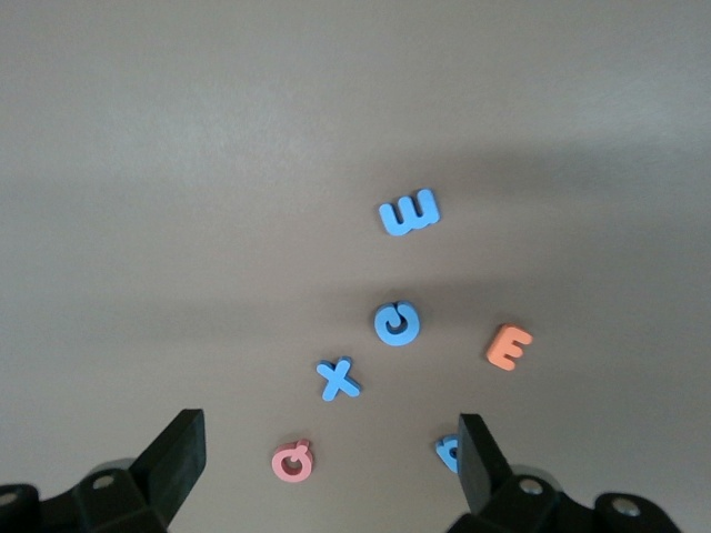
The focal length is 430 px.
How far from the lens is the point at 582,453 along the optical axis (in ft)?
1.114

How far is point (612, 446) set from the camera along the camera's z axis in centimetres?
33.7

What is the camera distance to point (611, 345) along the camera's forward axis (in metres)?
0.316

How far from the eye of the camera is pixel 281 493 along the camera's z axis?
1.204ft

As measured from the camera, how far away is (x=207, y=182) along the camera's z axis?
0.995ft

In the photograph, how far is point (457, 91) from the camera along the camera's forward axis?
279 mm

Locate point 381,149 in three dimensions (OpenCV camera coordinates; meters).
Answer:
(0.015, -0.082, 0.291)

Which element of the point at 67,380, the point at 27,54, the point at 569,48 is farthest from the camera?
the point at 67,380

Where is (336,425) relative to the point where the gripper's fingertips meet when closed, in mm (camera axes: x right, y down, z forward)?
(-8, 63, 183)

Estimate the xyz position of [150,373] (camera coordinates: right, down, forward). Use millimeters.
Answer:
(-168, 83, 345)

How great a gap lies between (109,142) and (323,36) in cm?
16.6

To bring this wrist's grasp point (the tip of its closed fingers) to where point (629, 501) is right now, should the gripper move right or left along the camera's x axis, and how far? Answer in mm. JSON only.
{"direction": "right", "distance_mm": 71}

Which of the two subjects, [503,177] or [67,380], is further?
[67,380]

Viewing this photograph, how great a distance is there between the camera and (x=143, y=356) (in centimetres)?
34.1

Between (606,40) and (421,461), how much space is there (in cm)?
32.8

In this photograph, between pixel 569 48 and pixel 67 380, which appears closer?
pixel 569 48

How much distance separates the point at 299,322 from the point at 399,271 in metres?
0.085

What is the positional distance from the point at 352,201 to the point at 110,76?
18.4 centimetres

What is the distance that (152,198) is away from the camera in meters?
0.309

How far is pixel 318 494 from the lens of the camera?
36.5 cm

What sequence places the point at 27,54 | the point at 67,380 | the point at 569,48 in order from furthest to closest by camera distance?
1. the point at 67,380
2. the point at 27,54
3. the point at 569,48

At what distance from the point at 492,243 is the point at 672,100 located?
14.2cm

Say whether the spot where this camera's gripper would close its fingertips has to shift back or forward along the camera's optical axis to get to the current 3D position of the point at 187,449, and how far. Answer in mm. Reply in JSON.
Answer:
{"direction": "back", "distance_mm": 28}

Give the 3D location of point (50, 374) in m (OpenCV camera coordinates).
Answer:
(-0.254, 0.085, 0.351)

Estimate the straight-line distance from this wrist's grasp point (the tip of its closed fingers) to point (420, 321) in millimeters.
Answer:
166

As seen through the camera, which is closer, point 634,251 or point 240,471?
point 634,251

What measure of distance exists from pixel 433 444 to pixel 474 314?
0.376 feet
